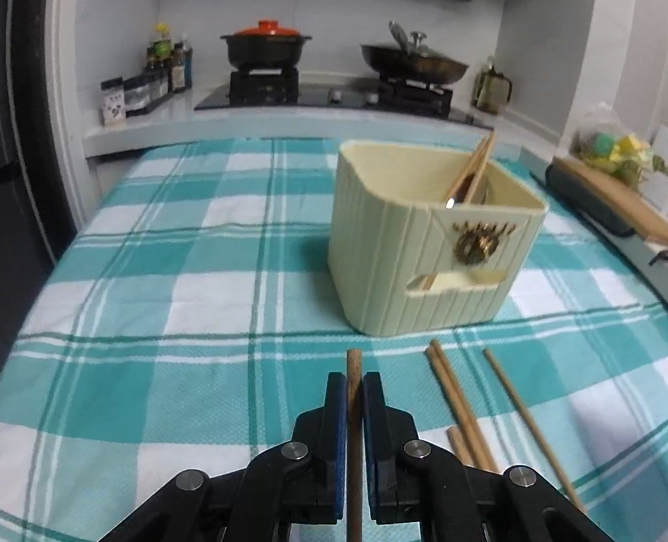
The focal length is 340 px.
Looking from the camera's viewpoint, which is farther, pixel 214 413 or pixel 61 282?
pixel 61 282

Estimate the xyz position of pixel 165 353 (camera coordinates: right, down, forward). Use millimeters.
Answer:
(-134, 63, 240)

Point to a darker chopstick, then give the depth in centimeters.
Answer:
(353, 482), 9.6 centimeters

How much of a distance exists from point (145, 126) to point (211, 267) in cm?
46.9

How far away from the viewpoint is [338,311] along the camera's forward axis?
295 mm

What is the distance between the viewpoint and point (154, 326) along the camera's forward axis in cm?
26.0

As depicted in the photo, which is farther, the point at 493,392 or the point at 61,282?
the point at 61,282

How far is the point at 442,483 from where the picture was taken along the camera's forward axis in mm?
61

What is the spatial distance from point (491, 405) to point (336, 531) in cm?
14.9

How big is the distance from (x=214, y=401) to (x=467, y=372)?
19.5 cm

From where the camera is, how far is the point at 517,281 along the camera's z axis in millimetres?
356

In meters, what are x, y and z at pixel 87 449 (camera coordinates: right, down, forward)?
(-0.173, 0.118, 0.164)

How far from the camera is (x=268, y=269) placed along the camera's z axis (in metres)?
0.332

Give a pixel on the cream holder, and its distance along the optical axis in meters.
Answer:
(408, 262), 0.227 meters

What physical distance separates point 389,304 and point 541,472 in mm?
174

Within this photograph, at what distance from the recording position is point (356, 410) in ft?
0.350

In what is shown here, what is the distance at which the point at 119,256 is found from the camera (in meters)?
0.330

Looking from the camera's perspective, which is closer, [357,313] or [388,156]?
[357,313]

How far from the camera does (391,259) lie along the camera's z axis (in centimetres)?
22.5
